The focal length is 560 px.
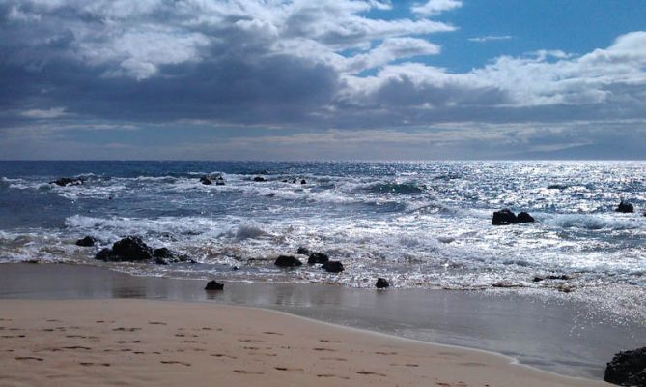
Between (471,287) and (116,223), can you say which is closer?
(471,287)

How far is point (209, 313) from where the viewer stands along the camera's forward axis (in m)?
8.04

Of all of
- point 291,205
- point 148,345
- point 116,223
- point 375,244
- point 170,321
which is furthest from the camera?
point 291,205

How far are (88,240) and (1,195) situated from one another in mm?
22814

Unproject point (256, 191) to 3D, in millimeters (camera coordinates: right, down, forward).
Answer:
(-5023, -182, 42094)

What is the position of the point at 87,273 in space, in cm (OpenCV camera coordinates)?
(-529, 179, 1253)

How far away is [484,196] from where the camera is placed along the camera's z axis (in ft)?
139

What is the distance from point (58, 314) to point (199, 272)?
18.0ft

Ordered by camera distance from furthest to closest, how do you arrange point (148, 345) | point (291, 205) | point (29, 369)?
point (291, 205), point (148, 345), point (29, 369)

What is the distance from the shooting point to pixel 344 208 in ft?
97.6

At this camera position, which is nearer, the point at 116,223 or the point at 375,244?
the point at 375,244

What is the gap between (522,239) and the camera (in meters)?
18.0

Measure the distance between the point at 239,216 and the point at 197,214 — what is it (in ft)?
7.40

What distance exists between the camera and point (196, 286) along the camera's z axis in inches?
433

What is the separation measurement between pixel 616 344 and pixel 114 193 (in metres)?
37.0

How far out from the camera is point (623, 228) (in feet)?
69.5

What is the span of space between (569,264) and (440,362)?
8854 mm

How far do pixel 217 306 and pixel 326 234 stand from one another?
10.1 metres

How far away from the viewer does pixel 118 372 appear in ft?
16.3

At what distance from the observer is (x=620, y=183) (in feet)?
209

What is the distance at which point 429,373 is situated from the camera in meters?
5.50

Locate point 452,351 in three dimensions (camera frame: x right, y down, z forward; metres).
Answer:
(1.52, 1.86, 6.57)

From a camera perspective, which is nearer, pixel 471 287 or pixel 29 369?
pixel 29 369
